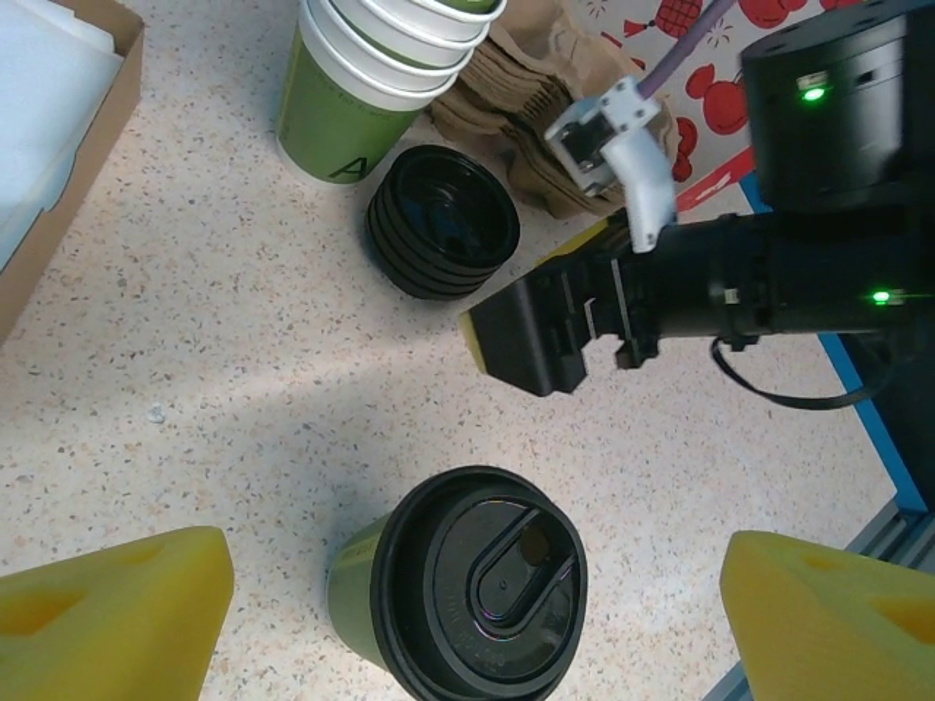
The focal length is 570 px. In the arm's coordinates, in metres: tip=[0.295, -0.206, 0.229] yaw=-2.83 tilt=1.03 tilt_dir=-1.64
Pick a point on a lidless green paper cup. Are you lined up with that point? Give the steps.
Lidless green paper cup: at (342, 120)
Going straight down, the gripper lands at: (232, 596)
Gap right in the image: about 0.001 m
Gap up in the image: about 0.231 m
Image right, in the arm's axes = (cos(yaw), sin(yaw)) = (cos(-2.83), sin(-2.83)) = (-0.952, -0.307)
Image up, in the arm's axes = (-sin(yaw), cos(yaw)) = (0.307, -0.952)
Move = gap right * image right + gap up * image up = 0.001 * (-0.952, -0.307) + 0.231 * (0.307, -0.952) = (0.070, -0.220) m
New position = tip + move = (0.295, -0.206) + (0.070, -0.220) = (0.365, -0.426) m
Distance to move = sqrt(0.070^2 + (-0.220)^2) = 0.231 m
Lined up (within 0.02 m)? 0.231 >= 0.02, so no
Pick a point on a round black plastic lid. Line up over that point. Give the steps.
Round black plastic lid: at (459, 211)
Going straight down, the gripper lands at: (232, 596)
Gap right in the image: about 0.093 m
Gap up in the image: about 0.233 m
Image right, in the arm's axes = (cos(yaw), sin(yaw)) = (cos(-2.83), sin(-2.83)) = (-0.952, -0.307)
Image up, in the arm's axes = (-sin(yaw), cos(yaw)) = (0.307, -0.952)
Move = gap right * image right + gap up * image up = 0.093 * (-0.952, -0.307) + 0.233 * (0.307, -0.952) = (-0.017, -0.250) m
New position = tip + move = (0.295, -0.206) + (-0.017, -0.250) = (0.278, -0.456) m
Distance to move = sqrt((-0.017)^2 + (-0.250)^2) = 0.251 m
Lined up to begin with (within 0.02 m)? 0.251 >= 0.02, so no
